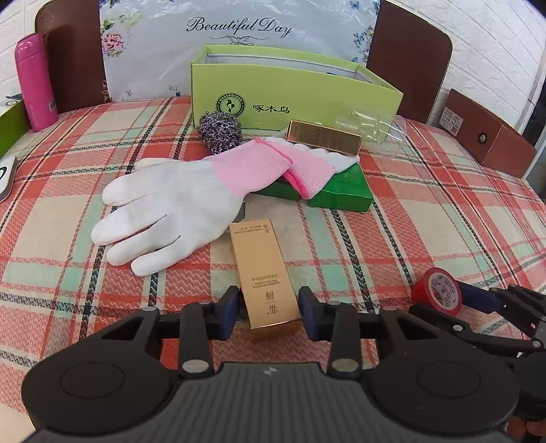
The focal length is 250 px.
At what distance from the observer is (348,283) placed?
182mm

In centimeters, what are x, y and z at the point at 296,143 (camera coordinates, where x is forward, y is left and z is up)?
(26.1, -2.8, 9.3)

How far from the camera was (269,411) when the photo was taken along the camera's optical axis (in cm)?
4.4

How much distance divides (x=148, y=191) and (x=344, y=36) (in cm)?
41.9

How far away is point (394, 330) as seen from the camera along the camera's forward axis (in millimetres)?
73

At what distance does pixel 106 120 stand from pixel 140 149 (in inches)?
5.27

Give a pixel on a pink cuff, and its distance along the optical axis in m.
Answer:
[250, 166], 0.203 m

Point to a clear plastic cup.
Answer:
(371, 130)

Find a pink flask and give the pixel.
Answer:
(34, 81)

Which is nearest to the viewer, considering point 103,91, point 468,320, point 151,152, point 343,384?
point 343,384

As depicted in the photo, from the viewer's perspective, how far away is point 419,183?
30.1 centimetres

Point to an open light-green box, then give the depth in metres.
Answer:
[289,91], 0.272 metres

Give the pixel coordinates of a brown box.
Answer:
(488, 132)

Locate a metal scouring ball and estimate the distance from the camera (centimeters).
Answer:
(219, 127), 24.0 centimeters

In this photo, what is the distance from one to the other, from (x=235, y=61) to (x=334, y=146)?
0.251m

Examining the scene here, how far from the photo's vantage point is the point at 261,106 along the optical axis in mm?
285

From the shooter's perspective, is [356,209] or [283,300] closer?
[283,300]

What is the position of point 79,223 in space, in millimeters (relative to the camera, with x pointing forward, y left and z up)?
(183, 172, 6)

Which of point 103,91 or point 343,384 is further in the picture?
point 103,91

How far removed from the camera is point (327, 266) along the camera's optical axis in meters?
0.191

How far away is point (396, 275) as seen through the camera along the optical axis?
194mm

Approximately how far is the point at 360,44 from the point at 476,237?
379mm

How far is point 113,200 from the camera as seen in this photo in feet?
0.627
